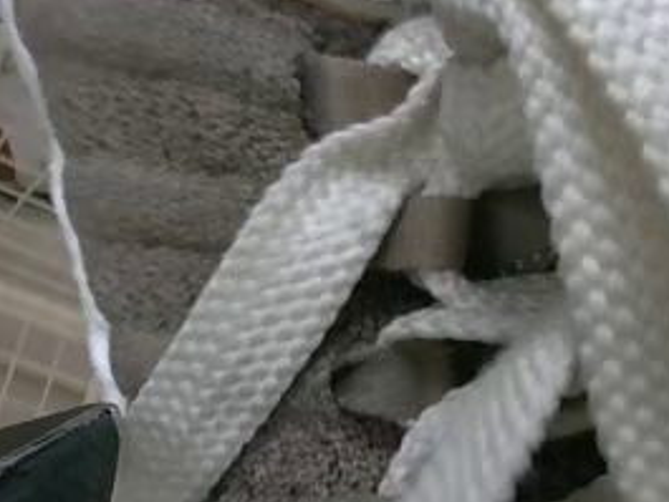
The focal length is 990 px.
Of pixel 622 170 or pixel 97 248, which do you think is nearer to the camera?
pixel 622 170

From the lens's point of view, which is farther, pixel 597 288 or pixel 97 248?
pixel 97 248

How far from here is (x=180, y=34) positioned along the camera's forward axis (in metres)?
0.105

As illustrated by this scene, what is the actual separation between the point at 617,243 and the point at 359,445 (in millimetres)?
39

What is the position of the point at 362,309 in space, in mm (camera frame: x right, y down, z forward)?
(3, 6, 99)

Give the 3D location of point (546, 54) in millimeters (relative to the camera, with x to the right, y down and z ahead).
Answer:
(16, -15, 73)

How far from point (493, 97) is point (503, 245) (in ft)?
0.050

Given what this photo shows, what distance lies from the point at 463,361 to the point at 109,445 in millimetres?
37

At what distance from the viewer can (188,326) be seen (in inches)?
4.00

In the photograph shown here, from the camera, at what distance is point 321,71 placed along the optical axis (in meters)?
0.101

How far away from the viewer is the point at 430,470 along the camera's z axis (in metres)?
0.087

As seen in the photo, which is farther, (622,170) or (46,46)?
(46,46)

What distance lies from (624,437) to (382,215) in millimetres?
34

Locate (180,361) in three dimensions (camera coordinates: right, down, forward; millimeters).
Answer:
(-16, 11, 101)

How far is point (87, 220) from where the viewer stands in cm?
11.1

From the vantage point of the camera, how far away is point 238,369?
9.8 centimetres

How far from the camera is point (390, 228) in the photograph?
9.5cm

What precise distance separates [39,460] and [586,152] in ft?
0.165

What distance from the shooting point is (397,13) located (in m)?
0.102

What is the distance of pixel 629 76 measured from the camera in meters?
0.068
